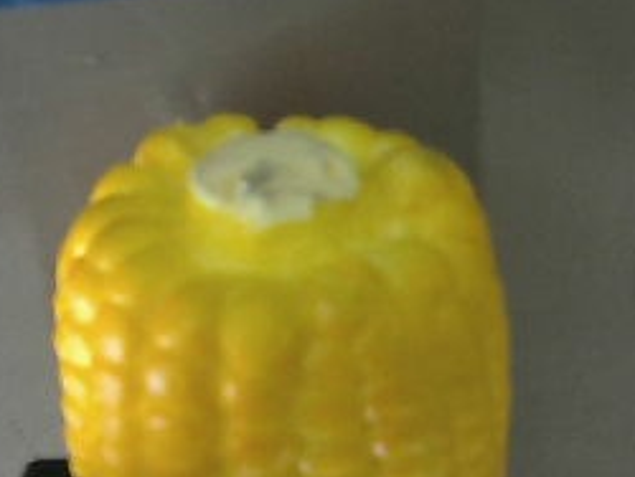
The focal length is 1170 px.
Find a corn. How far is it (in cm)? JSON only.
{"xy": [283, 318], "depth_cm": 11.2}
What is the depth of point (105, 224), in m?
0.125
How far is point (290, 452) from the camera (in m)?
0.113
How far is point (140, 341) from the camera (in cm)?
11.4
